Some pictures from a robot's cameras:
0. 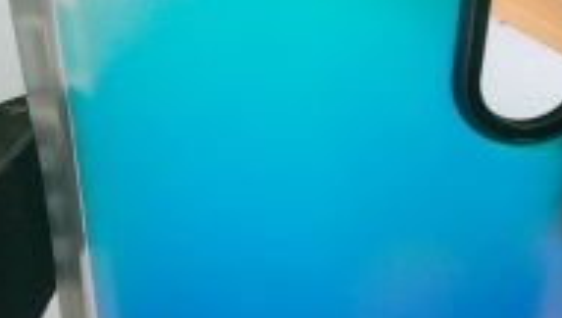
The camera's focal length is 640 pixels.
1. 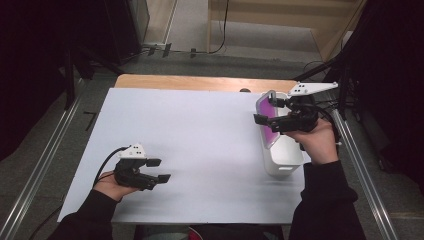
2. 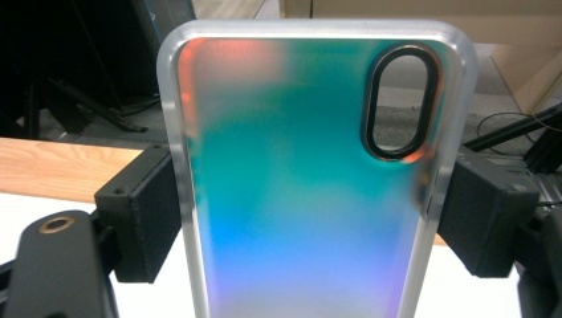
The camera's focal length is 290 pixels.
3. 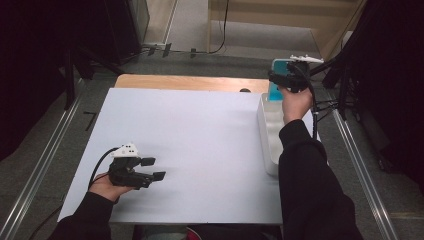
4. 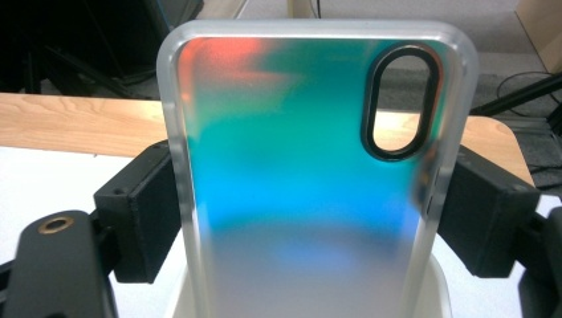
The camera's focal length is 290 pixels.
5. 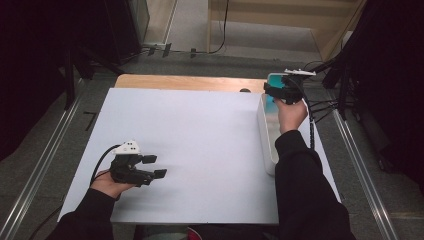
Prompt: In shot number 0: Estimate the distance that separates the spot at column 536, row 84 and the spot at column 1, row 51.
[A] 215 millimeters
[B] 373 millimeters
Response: B

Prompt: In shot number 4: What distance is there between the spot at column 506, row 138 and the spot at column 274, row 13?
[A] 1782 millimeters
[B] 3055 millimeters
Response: A

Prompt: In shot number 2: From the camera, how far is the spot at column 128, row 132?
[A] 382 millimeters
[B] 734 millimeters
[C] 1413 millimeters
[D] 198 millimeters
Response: C

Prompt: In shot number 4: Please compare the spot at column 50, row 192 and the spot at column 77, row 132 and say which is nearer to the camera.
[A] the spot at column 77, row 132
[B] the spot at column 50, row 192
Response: B

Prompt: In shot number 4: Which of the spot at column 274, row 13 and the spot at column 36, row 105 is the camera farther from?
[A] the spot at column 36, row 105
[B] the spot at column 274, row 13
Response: B

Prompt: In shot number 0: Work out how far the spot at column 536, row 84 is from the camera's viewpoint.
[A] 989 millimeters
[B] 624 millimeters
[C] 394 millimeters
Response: C

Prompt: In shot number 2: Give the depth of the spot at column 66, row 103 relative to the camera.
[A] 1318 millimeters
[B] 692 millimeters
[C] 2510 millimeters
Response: A

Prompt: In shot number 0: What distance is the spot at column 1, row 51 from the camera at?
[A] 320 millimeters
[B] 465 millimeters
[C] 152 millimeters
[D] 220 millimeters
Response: B

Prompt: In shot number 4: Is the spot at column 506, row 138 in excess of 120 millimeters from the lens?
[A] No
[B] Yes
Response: B

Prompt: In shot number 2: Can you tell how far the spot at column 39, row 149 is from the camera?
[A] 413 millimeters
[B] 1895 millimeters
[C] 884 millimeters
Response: A

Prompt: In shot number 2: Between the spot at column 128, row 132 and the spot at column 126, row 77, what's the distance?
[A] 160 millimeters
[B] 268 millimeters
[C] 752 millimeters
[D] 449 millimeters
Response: B

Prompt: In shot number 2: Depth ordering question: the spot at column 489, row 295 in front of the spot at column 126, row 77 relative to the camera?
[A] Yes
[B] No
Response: A

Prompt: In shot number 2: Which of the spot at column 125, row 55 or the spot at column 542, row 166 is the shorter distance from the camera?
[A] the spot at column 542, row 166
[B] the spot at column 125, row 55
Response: A

